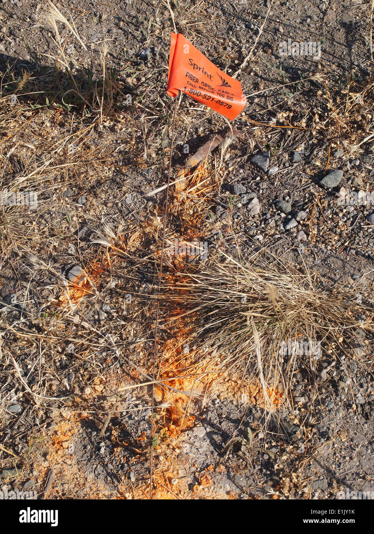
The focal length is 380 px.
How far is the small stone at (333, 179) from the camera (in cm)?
250.2
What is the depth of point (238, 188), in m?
2.533
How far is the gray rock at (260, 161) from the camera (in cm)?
260.2
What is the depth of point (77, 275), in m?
2.334
